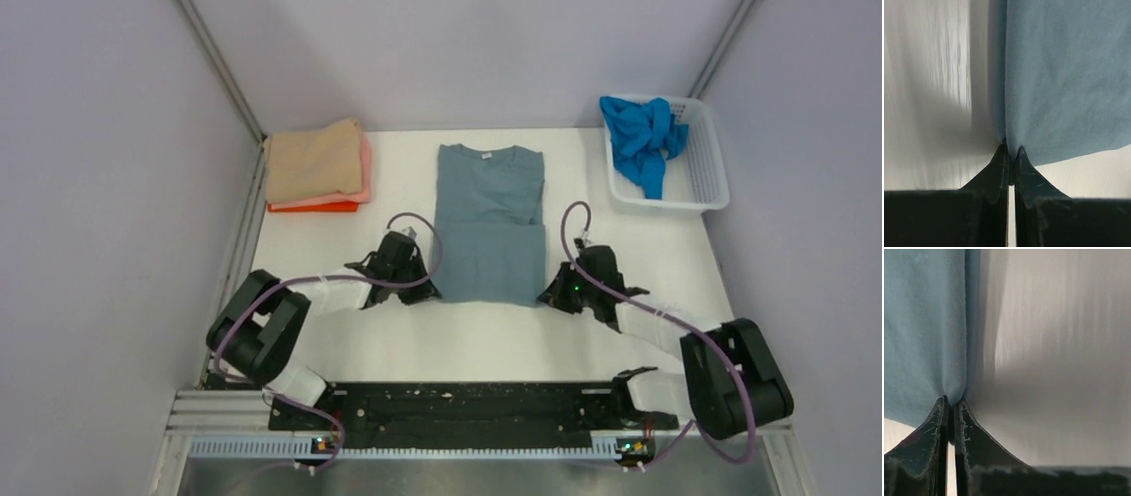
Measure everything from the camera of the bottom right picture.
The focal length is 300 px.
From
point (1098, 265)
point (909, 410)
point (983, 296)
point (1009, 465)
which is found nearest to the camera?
point (1009, 465)

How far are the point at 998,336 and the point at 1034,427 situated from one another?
4.4 centimetres

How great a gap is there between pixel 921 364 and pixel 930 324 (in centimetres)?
2.2

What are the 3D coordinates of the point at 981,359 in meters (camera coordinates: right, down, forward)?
(-0.013, -0.006, 0.138)

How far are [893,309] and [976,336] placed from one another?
48mm

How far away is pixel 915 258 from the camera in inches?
5.15

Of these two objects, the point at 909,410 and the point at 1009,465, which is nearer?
the point at 1009,465

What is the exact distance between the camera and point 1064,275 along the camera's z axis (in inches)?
4.38

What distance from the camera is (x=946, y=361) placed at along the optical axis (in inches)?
5.48

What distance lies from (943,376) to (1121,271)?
88 mm

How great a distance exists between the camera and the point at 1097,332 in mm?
113

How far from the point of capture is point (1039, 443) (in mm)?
140

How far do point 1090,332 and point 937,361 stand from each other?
7.2cm

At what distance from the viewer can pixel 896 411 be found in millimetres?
169

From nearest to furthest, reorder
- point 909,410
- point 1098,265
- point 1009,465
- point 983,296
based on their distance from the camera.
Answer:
point 1009,465
point 1098,265
point 983,296
point 909,410

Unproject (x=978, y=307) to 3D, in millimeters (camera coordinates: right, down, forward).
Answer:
(-13, -29, 130)

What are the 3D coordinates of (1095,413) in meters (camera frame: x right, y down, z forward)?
(0.034, 0.016, 0.124)

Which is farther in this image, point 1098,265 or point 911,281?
point 911,281

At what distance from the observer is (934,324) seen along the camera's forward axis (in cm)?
13.8

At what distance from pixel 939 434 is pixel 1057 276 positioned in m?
0.071

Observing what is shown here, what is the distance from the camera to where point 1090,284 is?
109mm

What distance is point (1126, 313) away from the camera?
10.8cm
